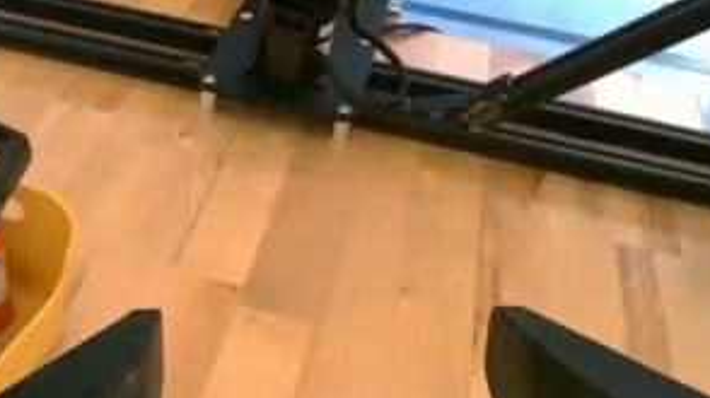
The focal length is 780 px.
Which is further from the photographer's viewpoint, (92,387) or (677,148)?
(677,148)

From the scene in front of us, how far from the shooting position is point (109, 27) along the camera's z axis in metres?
0.66

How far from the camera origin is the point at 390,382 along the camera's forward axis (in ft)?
1.46

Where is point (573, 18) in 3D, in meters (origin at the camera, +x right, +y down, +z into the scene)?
(0.681, -0.576, 2.614)

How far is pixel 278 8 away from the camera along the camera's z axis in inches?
22.57

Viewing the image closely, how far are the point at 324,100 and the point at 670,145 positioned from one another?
0.28m

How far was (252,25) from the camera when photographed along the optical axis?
26.05 inches

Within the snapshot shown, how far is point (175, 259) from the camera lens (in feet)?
1.59

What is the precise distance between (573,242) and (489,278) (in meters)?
0.08

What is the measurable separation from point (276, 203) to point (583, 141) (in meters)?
0.25

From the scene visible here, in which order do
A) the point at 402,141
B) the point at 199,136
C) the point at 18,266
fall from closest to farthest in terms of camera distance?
the point at 18,266 < the point at 199,136 < the point at 402,141

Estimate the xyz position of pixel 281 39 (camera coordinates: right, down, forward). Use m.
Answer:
(-0.057, -0.119, 0.586)

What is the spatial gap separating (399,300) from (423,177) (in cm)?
12.9

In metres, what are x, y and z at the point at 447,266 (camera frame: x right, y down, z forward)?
(0.059, 0.045, 0.527)

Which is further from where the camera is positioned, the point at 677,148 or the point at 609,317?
the point at 677,148

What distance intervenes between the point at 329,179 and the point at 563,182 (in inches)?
7.16

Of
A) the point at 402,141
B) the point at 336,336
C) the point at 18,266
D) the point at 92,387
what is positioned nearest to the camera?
the point at 92,387

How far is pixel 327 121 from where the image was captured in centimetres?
62.4

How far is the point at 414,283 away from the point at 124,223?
192 millimetres

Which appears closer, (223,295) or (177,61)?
(223,295)

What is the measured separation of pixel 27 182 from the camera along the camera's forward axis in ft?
1.68

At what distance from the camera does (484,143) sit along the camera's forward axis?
24.37 inches

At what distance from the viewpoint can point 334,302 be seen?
48.4 cm
